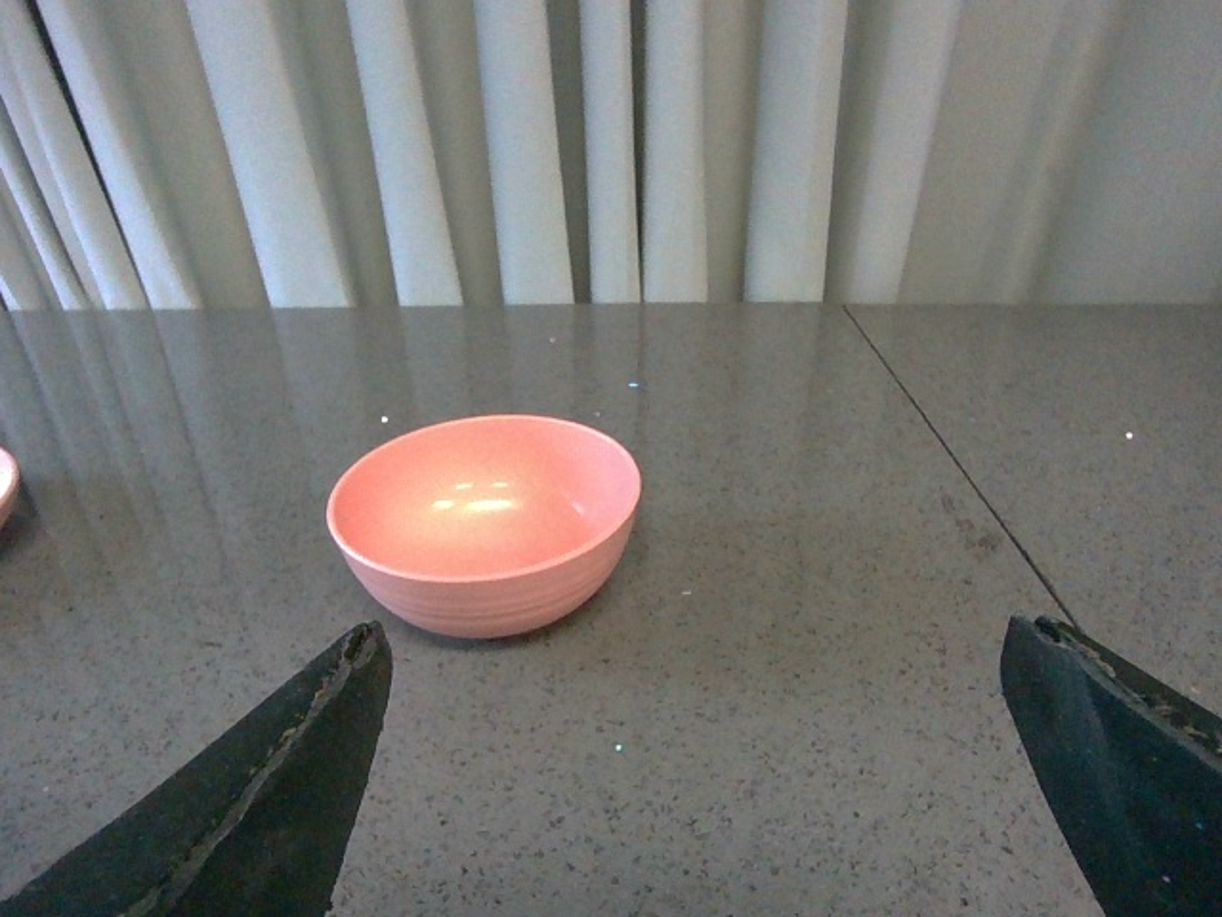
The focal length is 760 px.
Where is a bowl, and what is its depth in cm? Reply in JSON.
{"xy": [482, 526], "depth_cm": 38.9}
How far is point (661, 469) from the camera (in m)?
0.450
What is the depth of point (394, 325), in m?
0.668
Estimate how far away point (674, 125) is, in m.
0.629
